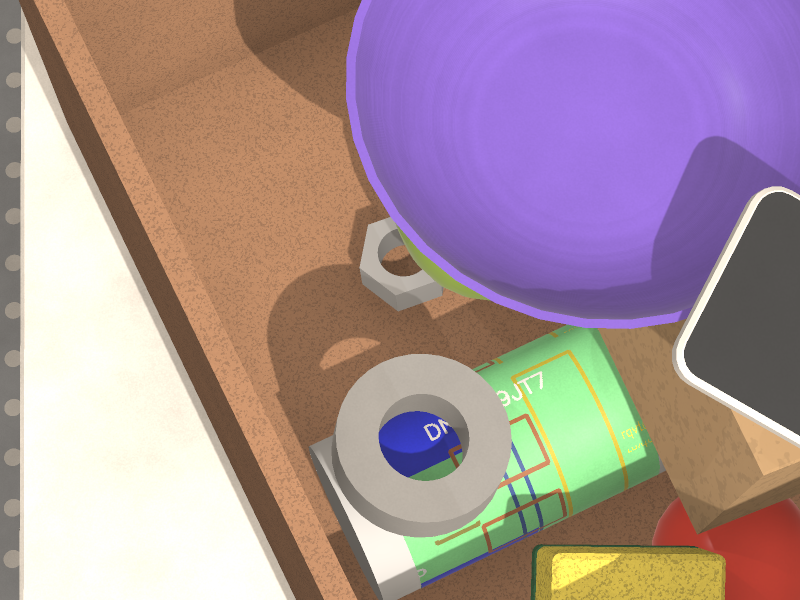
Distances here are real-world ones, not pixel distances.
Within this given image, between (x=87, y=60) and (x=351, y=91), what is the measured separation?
85 mm

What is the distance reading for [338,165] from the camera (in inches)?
40.90

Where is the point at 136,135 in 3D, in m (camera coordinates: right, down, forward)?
(-0.107, -0.067, 1.049)

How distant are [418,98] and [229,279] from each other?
7.44 inches

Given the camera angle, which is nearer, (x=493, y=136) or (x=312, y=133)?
(x=493, y=136)

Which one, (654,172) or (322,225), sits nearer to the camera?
(654,172)

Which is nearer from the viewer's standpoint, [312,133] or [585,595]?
[585,595]

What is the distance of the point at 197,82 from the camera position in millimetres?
1056

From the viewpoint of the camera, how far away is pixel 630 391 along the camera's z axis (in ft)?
2.99

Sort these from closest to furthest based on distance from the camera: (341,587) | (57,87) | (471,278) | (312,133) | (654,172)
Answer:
(341,587), (471,278), (654,172), (57,87), (312,133)

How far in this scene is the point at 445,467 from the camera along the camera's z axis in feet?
3.02

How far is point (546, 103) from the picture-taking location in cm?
87.0

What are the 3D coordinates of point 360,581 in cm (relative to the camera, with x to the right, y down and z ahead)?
(-1.5, 10.6, 97.3)

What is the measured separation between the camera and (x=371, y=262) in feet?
3.29

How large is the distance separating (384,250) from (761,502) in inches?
7.97

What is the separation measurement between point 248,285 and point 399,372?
132 mm

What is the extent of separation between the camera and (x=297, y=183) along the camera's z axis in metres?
1.04

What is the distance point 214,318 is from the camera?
0.78 meters

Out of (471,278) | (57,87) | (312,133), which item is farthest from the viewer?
(312,133)

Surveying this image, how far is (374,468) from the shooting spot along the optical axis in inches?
35.20

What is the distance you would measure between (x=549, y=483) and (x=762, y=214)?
0.533ft

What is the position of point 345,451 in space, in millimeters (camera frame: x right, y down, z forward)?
(-19, 53, 895)

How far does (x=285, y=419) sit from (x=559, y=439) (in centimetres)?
12.6
